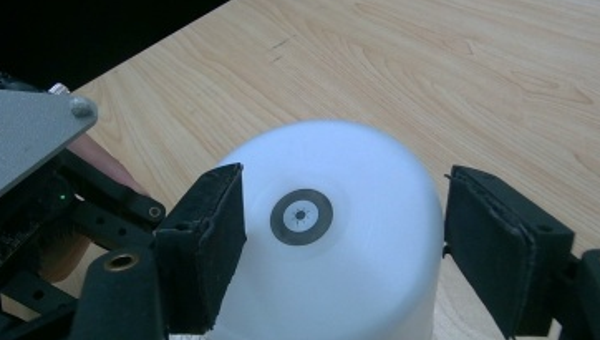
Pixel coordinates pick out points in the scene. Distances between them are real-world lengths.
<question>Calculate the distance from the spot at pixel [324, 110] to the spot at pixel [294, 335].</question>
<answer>9.6 in</answer>
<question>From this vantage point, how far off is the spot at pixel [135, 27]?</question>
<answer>22.4 in</answer>
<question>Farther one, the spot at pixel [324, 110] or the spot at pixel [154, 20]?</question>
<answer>the spot at pixel [154, 20]</answer>
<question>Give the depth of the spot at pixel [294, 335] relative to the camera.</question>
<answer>3.2 in</answer>
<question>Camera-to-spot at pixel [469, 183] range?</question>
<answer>3.4 in</answer>
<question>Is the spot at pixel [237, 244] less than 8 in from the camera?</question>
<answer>yes</answer>
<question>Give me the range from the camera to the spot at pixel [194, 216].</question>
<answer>2.8 in</answer>
